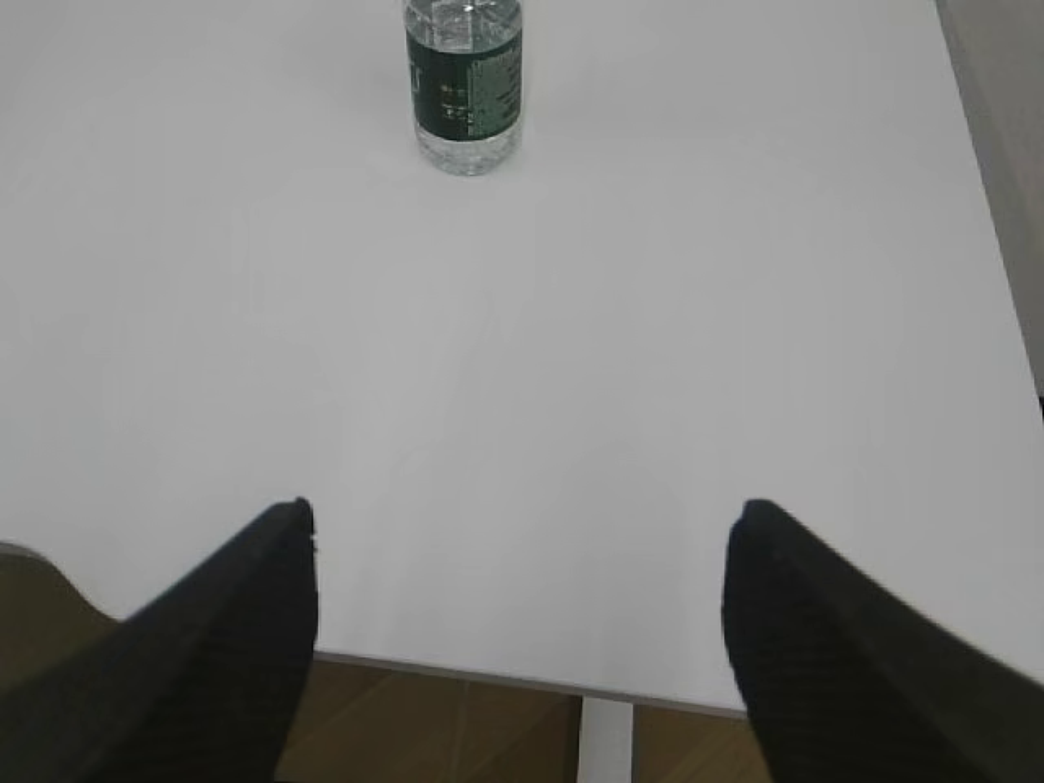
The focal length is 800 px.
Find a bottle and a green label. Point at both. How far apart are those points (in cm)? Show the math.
Bottle: at (462, 41), depth: about 38.4 cm
Green label: at (465, 93), depth: about 40.7 cm
Gap across the image: about 1.7 cm
Depth gap = 40.7 - 38.4 = 2.3 cm
Total distance = sqrt(gap across the image^2 + depth gap^2) = sqrt(1.7^2 + 2.3^2) = 2.9 cm
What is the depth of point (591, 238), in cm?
43.2
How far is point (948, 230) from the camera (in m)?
0.446
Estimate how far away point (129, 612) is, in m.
0.318
